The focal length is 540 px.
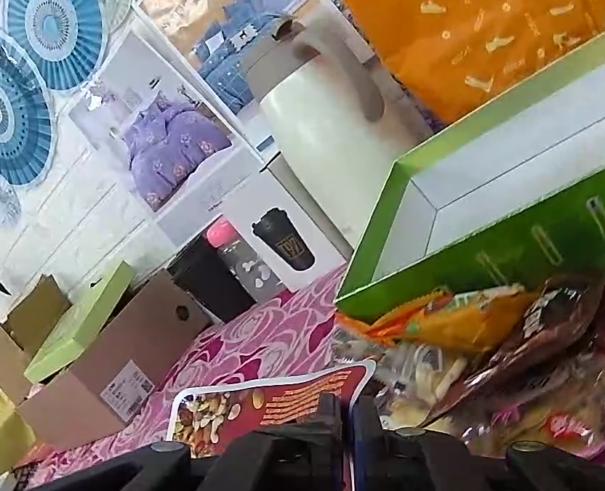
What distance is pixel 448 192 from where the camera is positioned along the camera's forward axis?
49.4 centimetres

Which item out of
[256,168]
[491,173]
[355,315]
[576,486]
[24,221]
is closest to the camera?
[576,486]

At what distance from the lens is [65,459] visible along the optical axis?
30.64 inches

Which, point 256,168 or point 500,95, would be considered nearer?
point 500,95

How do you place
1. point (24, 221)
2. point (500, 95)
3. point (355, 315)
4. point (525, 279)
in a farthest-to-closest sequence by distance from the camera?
point (24, 221) → point (500, 95) → point (355, 315) → point (525, 279)

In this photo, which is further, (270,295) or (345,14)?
(270,295)

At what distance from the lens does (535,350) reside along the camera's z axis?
0.201 meters

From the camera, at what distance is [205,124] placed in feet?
2.238

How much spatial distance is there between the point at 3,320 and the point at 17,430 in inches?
19.39

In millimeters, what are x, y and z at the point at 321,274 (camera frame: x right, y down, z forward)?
(22, 33, 627)

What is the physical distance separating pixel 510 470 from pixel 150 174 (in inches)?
28.48

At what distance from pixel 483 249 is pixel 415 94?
24.6 centimetres

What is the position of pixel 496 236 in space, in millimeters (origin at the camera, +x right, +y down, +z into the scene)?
(103, -6, 278)

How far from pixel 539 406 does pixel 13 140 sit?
0.898 m

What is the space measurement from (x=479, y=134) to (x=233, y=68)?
0.318m

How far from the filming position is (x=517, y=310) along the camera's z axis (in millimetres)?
254

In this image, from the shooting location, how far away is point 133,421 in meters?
0.678

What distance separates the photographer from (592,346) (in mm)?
206

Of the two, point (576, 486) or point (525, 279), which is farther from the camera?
point (525, 279)

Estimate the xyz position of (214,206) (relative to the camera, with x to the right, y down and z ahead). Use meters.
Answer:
(-0.121, -0.054, 0.742)

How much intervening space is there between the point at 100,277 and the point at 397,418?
753mm

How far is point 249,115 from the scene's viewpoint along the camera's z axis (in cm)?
65.6

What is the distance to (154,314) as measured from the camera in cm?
78.7
